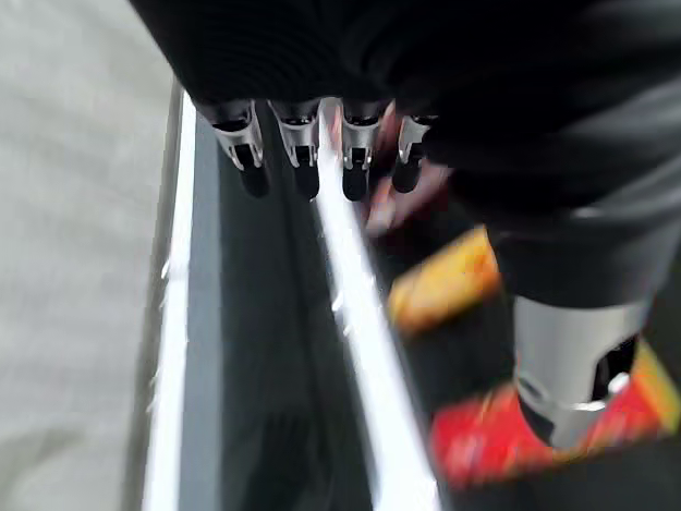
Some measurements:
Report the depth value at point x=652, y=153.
It's about 44 mm away.
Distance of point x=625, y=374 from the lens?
Its depth is about 79 mm.
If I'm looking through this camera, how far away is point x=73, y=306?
654 mm or so.
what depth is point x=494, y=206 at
Looks like 56 mm.
